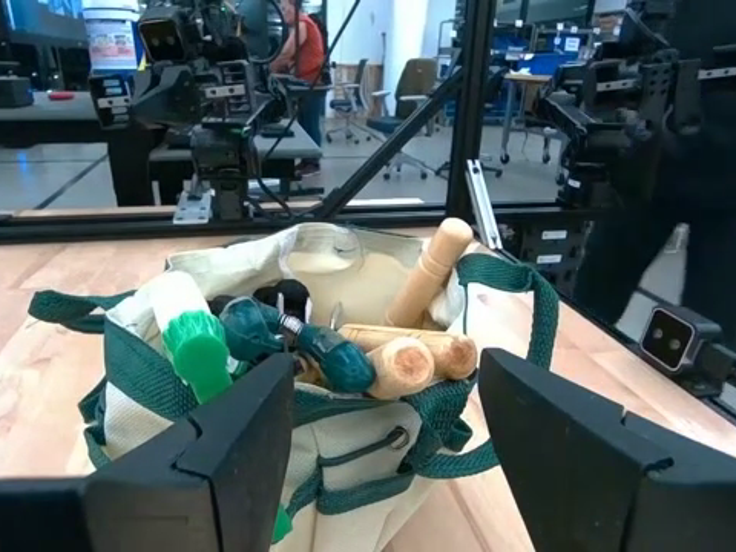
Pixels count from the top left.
**Pixel column 503, row 522 or pixel column 71, row 282: which one is farther away from the camera? Answer in a sentence.**
Depth comparison of pixel column 503, row 522 and pixel column 71, row 282: the farther is pixel column 71, row 282.

**Measure how far pixel column 174, row 285 and pixel column 543, row 223 are from each other. Answer in a sentence.**
In the real scene, pixel column 174, row 285 and pixel column 543, row 223 are separated by 31.9 inches, point to point.

**distance camera pixel column 630, row 442
Answer in a sentence.**
Pixel column 630, row 442 lies at roughly 2.6 inches from the camera.

